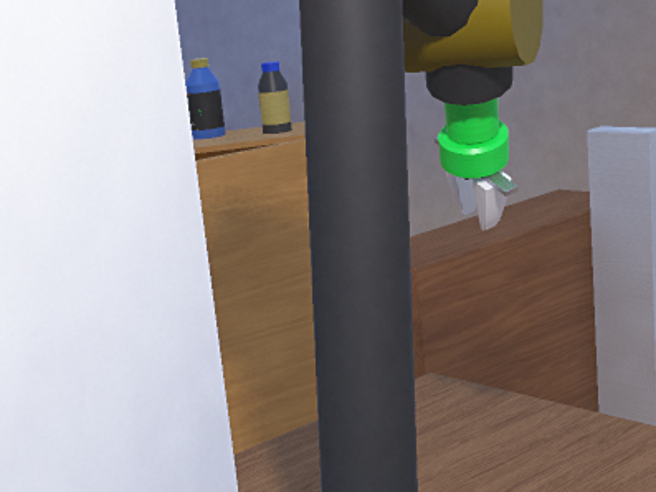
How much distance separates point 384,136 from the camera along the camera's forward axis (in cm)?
92.7

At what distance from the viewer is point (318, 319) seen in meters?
0.957

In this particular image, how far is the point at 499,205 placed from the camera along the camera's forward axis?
3.885ft

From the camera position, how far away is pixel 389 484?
3.123 ft

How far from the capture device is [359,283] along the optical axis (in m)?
0.933
